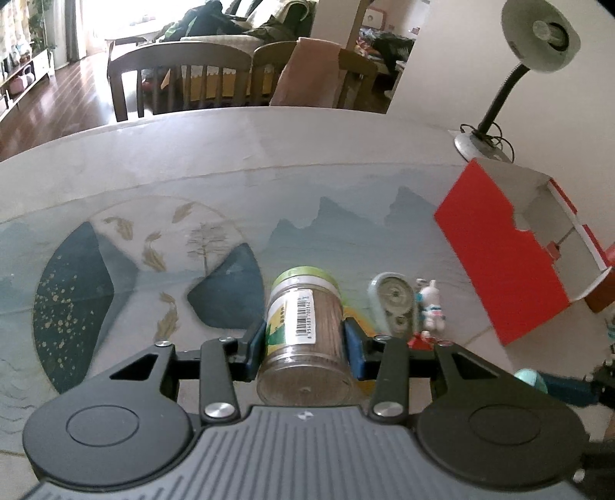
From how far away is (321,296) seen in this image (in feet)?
0.47

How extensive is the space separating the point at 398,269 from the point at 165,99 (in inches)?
73.09

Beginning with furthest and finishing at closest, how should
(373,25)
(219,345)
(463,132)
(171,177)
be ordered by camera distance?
(373,25), (463,132), (171,177), (219,345)

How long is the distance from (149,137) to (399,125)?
466mm

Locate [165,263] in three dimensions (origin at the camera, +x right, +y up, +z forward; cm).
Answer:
(-13.0, -0.6, 24.8)

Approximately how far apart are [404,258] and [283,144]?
0.761 feet

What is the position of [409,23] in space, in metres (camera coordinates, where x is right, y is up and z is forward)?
(1.602, 3.571, 3.105)

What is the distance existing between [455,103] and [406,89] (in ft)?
0.83

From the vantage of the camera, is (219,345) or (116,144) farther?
(116,144)

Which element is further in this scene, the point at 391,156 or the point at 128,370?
the point at 391,156

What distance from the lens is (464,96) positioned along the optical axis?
721 millimetres

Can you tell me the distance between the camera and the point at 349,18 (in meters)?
1.43

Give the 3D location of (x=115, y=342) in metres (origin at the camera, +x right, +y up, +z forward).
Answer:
(-0.157, -0.071, 0.194)

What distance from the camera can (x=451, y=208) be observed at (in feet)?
1.11

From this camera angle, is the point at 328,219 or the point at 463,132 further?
the point at 463,132

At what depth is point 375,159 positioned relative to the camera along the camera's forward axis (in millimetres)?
420

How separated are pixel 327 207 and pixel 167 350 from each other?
0.27 meters

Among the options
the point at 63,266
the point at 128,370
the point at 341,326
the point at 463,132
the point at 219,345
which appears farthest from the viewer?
the point at 463,132

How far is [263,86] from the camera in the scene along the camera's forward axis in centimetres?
82.4

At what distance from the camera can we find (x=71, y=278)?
21.3cm

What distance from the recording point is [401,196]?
14.88 inches

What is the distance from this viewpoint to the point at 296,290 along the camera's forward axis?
148 millimetres

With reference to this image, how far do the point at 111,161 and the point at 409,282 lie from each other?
0.41m
